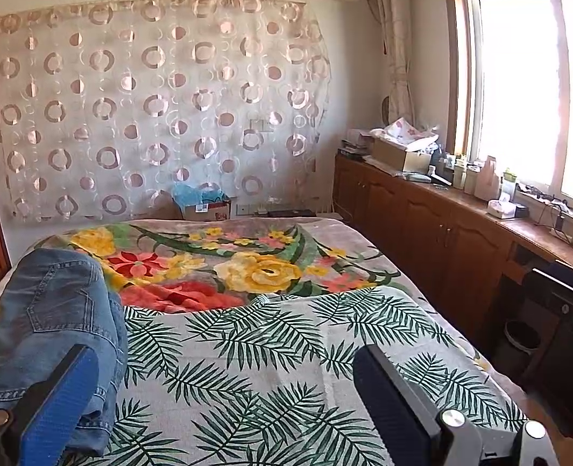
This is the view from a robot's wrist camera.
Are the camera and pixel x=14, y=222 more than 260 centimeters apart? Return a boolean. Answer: False
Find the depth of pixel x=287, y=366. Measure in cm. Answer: 40.7 centimeters.
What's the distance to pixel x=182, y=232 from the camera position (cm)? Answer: 143.2 centimeters.
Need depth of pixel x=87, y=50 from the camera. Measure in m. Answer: 1.534 meters.
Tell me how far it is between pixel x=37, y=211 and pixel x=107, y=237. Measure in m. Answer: 0.975 meters.
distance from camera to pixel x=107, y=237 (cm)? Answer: 123.8 centimeters.
